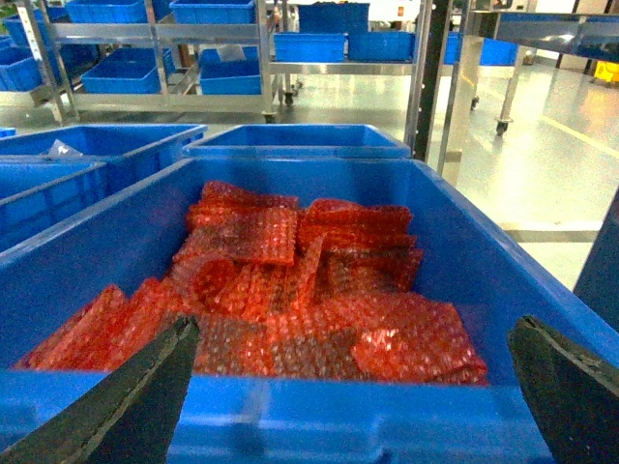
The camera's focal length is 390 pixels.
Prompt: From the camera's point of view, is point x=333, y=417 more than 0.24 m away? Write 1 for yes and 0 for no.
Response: 0

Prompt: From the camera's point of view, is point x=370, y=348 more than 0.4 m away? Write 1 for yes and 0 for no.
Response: 0

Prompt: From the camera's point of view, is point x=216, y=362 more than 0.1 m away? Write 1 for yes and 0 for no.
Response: 1

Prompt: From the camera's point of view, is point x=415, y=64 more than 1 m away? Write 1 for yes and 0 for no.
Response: 0

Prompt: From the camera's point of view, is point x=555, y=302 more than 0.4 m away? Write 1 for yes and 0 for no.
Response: 0

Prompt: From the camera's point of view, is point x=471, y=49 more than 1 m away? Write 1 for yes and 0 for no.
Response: 0

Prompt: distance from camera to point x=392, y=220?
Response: About 0.491 m

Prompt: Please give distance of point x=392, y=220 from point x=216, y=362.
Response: About 0.303 m

